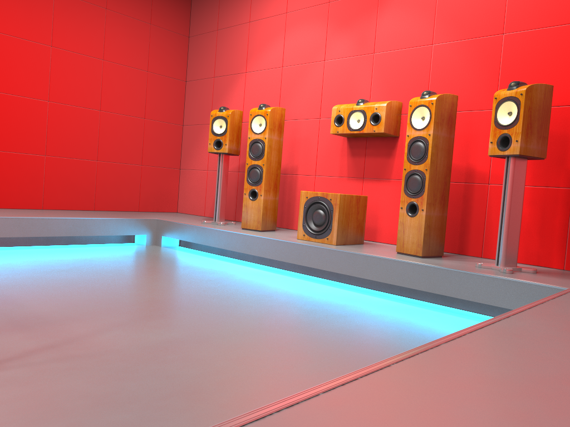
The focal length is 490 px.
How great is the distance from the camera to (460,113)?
3.46 metres

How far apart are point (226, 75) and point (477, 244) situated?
3109 millimetres

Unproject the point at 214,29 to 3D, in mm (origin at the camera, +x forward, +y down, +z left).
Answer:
(5295, -1979, 755)

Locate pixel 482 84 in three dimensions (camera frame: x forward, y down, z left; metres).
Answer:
(3.36, -0.88, -1.34)

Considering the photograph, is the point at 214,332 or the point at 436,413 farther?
the point at 214,332

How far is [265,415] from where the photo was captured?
77 centimetres

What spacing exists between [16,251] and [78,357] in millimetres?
2400

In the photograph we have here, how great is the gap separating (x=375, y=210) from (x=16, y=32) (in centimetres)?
344

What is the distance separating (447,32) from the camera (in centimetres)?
353

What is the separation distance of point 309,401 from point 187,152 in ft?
16.3

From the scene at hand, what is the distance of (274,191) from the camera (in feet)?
13.6

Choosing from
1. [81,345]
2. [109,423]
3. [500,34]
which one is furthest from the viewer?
[500,34]

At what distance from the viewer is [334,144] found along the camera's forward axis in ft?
13.8

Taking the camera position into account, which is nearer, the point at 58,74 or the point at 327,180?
the point at 327,180

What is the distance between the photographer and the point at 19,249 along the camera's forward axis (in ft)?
12.3

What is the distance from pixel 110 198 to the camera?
507cm

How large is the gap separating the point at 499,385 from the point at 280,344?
1.06 metres

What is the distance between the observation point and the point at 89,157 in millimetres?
4874

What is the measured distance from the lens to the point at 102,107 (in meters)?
4.92

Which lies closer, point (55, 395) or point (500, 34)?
point (55, 395)

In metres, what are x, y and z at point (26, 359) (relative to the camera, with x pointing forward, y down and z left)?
(1.58, 0.47, 0.83)

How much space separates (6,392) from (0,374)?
0.47 feet

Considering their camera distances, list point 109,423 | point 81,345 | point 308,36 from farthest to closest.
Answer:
point 308,36 > point 81,345 > point 109,423
